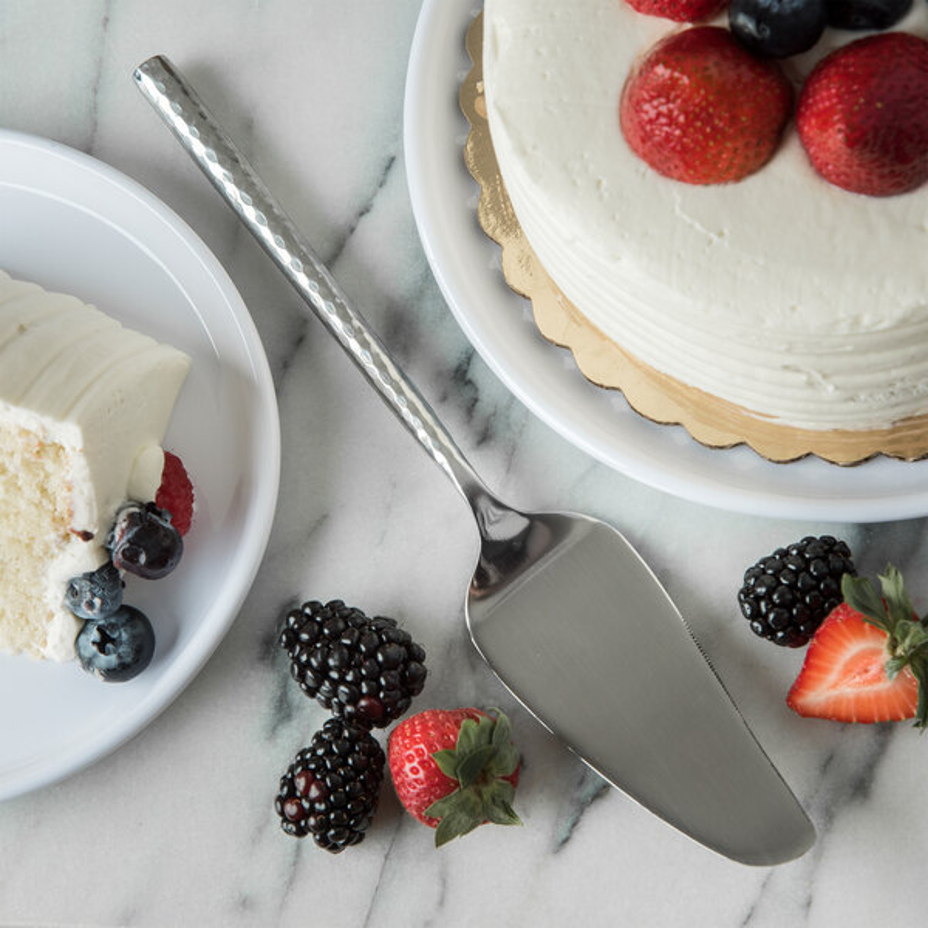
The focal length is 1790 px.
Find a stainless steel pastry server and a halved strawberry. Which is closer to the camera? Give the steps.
Stainless steel pastry server: at (548, 582), depth ≈ 43.6 cm
Halved strawberry: at (704, 107), depth ≈ 35.5 cm
Depths: 35.5 < 43.6
Closer: halved strawberry
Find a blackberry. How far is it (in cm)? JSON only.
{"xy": [353, 662], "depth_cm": 43.0}
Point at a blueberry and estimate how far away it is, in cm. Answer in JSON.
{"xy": [116, 645], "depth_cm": 43.2}
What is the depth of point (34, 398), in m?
0.432
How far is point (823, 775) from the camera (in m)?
0.439
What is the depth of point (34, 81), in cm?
48.9
